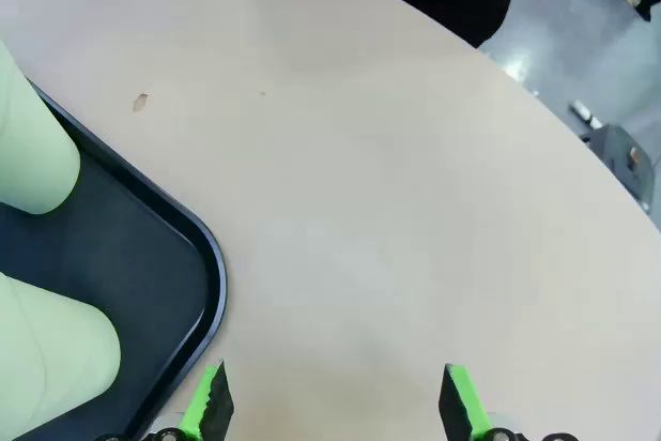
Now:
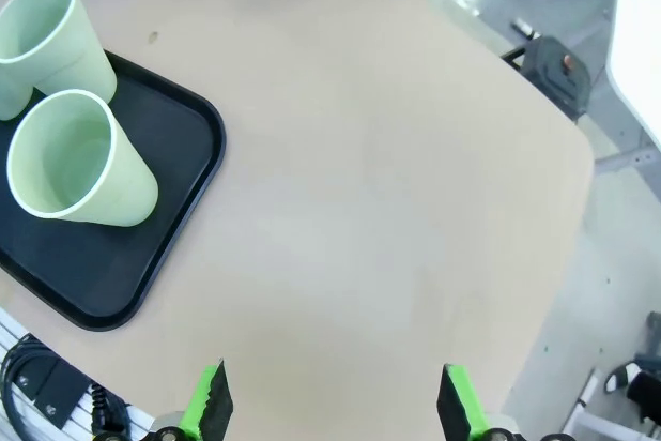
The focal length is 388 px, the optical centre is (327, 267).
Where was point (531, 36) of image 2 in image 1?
[589, 121]
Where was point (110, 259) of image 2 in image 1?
[57, 435]
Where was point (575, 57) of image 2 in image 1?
[641, 149]
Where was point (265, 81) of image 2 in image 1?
[300, 196]
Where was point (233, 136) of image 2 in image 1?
[241, 285]
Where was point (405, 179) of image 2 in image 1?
[494, 367]
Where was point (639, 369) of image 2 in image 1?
out of view
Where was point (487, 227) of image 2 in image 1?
[582, 424]
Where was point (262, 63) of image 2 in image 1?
[298, 164]
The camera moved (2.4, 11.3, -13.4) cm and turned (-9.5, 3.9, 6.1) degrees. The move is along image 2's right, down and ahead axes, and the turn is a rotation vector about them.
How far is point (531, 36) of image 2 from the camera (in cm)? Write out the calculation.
In image 1: (589, 121)
Lens distortion: too large to triangulate
Depth ≈ 150.0 cm
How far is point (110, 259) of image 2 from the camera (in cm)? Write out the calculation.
In image 1: (57, 435)
Lens distortion: too large to triangulate
Depth ≈ 34.9 cm
